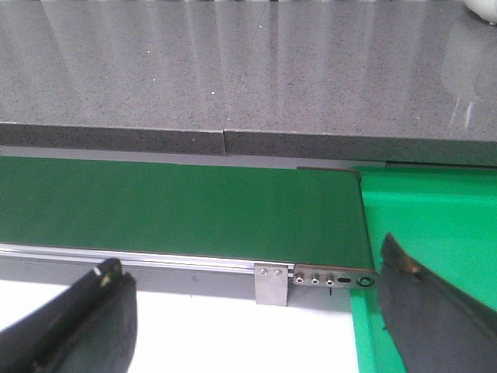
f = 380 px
Operator: By how much should the gripper move forward to bring its tips level with the metal rail @ (155,256)? Tell me briefly.
Robot: Around 23.9 cm to go.
Operator: Before grasping the metal rail @ (155,256), should you move the gripper right? Answer yes or no.
Robot: no
Operator: How far must you still advance to be level with the small bracket @ (271,284)? Tell me briefly.
Robot: About 23.3 cm along the axis.
Operator: How much lateral travel brings the tool tip in line with the small bracket @ (271,284)? Tell me briefly.
Robot: About 2.1 cm right.
Operator: The small bracket @ (271,284) - up or down from the gripper axis in the wrist image? Tell me briefly.
Robot: That's a move down.
